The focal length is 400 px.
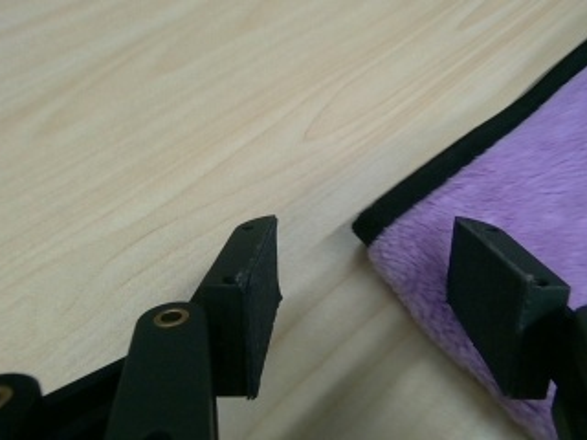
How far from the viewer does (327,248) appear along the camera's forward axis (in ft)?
0.429

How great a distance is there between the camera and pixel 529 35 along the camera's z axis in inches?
7.04

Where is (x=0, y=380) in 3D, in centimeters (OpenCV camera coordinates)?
(-4.1, 2.3, 6.0)

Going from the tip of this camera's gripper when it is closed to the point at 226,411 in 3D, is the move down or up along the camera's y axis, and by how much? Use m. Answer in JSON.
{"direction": "down", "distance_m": 0.045}

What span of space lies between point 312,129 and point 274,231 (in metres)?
0.071

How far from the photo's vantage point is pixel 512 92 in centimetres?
16.1

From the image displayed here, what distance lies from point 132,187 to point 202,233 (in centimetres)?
3.3

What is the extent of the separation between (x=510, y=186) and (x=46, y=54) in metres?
0.198

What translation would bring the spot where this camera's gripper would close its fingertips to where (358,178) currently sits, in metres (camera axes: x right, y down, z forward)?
(0.003, -0.021, 0.032)

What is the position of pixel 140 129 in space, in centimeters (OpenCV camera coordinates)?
(-5.9, -3.5, 15.9)

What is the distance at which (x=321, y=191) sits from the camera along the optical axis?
141 millimetres

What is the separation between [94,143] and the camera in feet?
0.514

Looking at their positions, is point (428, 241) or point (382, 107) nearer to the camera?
point (428, 241)

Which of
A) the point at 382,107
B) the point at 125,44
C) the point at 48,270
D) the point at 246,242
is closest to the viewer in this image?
the point at 246,242

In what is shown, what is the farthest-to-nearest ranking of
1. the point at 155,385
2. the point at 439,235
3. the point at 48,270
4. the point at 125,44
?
1. the point at 125,44
2. the point at 48,270
3. the point at 439,235
4. the point at 155,385

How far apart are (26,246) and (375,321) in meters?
0.115

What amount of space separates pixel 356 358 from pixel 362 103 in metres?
0.101

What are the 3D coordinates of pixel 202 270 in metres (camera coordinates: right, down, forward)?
(-0.028, 0.016, 0.129)

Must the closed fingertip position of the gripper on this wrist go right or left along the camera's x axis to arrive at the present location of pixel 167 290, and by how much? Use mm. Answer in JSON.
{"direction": "left", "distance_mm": 59}

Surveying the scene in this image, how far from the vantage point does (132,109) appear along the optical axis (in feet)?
0.541

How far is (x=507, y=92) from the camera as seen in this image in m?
0.161

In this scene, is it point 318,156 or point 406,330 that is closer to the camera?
point 406,330

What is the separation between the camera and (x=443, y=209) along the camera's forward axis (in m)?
0.115

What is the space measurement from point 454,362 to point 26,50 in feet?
0.700

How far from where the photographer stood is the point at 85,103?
16.7 cm

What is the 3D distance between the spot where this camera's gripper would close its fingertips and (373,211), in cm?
1.2

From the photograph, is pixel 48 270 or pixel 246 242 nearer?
pixel 246 242
